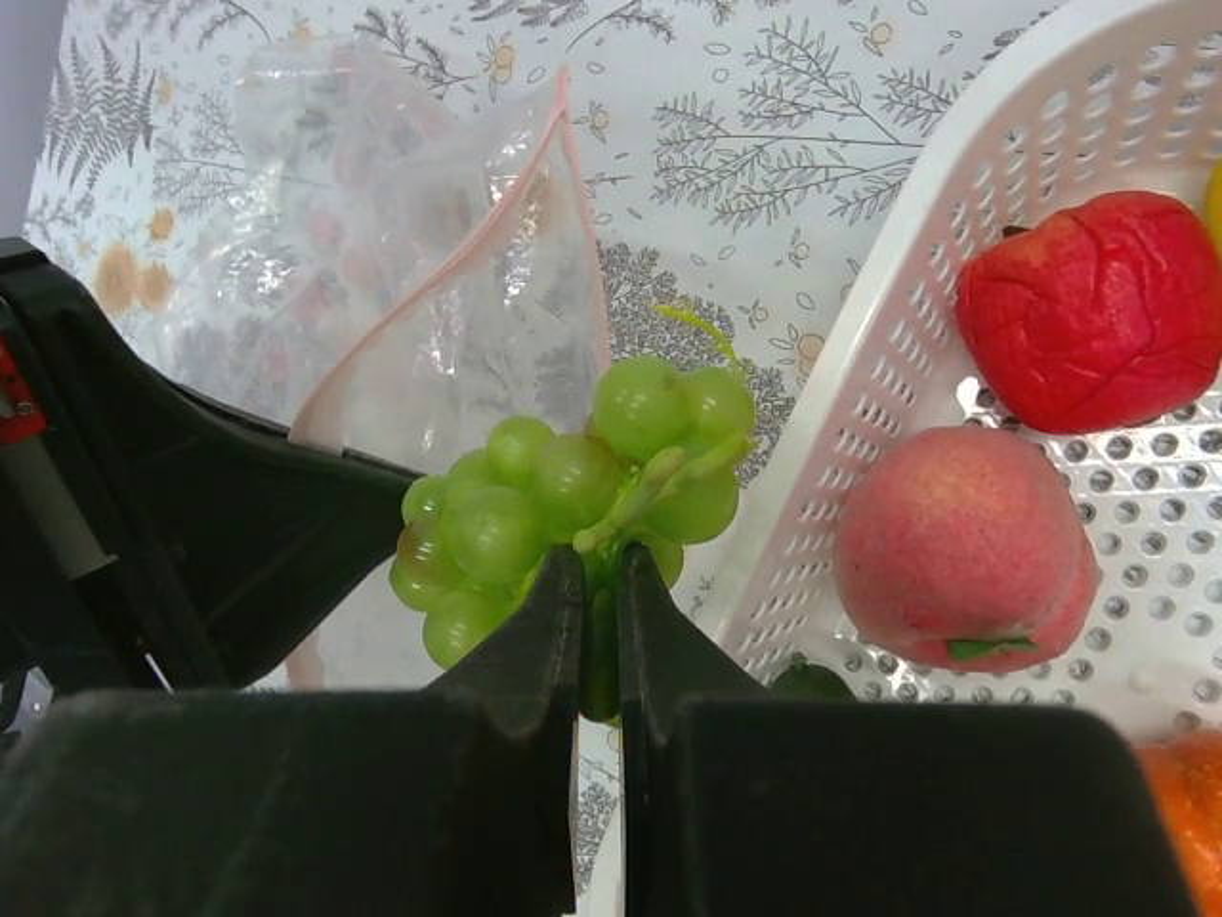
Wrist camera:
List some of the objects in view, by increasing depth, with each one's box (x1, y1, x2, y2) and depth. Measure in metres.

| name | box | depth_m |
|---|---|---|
| pink peach | [832, 426, 1098, 671] | 0.196 |
| white plastic basket | [697, 0, 1222, 739] | 0.196 |
| clear plastic bag | [147, 38, 609, 688] | 0.379 |

